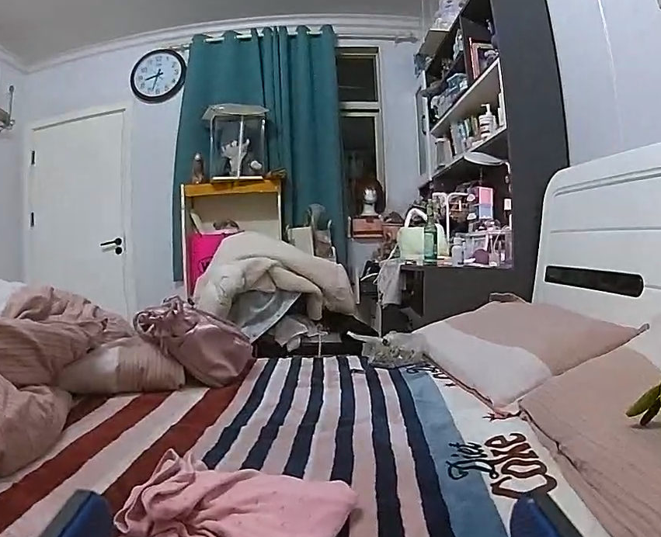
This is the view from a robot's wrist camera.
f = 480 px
**Question:** How far is point <43, 219> from me, looking through this camera? Measure in m. Digits only.
**Answer:** 3.19

**Question:** how far is point <281, 300> from point <275, 260> in real life
Measure in m. Digits only.
**Answer:** 0.17

**Question:** Which is the closer of the two, point <522, 61> or point <281, 300>?
**Answer:** point <522, 61>

**Question:** Which is the far one, point <275, 260> or point <78, 167>?
**Answer:** point <78, 167>

